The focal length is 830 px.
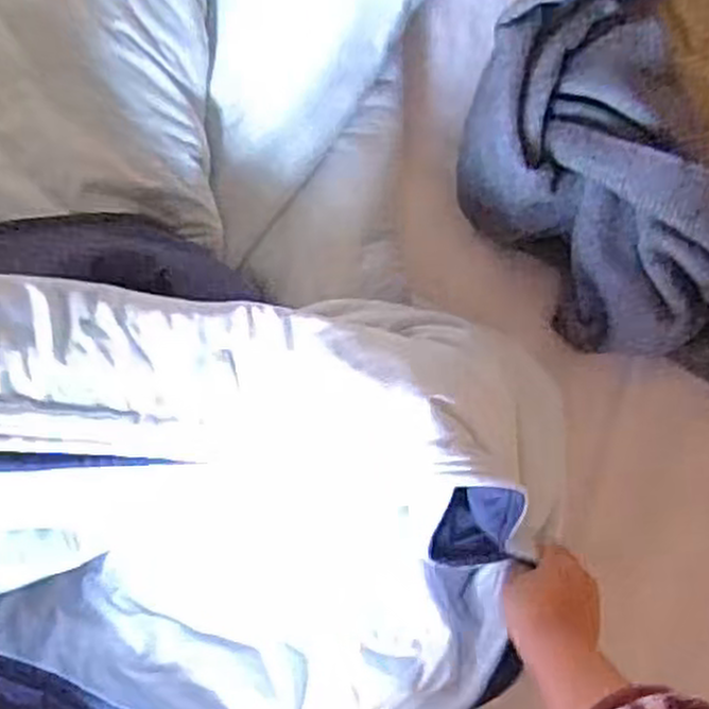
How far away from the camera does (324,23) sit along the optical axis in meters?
0.643

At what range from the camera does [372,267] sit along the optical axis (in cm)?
65.7

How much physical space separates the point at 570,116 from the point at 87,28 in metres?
0.341

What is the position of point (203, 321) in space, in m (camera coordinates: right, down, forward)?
(-0.094, -0.017, 0.546)

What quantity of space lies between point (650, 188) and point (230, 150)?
0.308 m

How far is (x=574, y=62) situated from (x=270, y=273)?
27.9 centimetres

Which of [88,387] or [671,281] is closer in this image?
[88,387]

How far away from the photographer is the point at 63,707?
0.601m

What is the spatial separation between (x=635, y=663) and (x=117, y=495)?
1.538ft

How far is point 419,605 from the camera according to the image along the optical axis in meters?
0.647

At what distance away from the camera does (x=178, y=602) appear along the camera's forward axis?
2.194ft

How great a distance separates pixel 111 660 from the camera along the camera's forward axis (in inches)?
25.45

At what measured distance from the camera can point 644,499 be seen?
712 mm

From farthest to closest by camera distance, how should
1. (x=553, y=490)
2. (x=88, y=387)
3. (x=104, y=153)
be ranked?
1. (x=553, y=490)
2. (x=104, y=153)
3. (x=88, y=387)

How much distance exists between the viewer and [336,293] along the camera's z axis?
0.639 m

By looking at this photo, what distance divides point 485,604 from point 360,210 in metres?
0.324

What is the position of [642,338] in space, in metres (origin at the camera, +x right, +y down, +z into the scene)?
(0.232, -0.011, 0.662)

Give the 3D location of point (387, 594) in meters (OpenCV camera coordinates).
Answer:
(0.027, 0.197, 0.656)

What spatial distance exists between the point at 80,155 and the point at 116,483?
24.3 centimetres

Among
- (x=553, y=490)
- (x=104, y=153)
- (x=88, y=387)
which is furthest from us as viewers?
(x=553, y=490)

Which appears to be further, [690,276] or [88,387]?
[690,276]

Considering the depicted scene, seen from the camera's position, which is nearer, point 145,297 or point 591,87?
point 145,297

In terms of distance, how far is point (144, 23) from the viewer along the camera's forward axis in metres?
0.618
